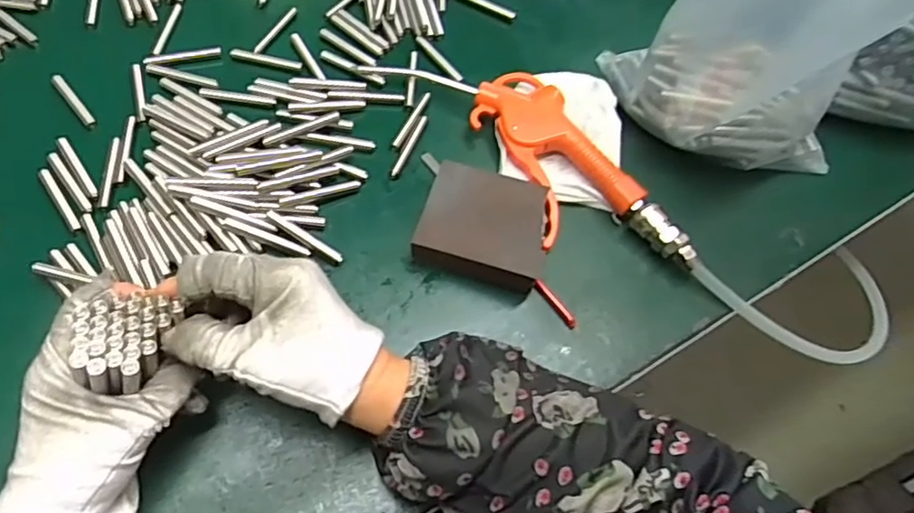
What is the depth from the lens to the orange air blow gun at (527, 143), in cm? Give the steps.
Opposite edges: (368, 70), (695, 258)
Real span across the view ≈ 27.0 cm
Apparent span = √((695 − 368)² + (258 − 70)²) = 377 px
Focal length ≈ 610 px
Distance from the camera = focal length × real span ÷ apparent span = 610 × 27.0 ÷ 377 = 43.7 cm
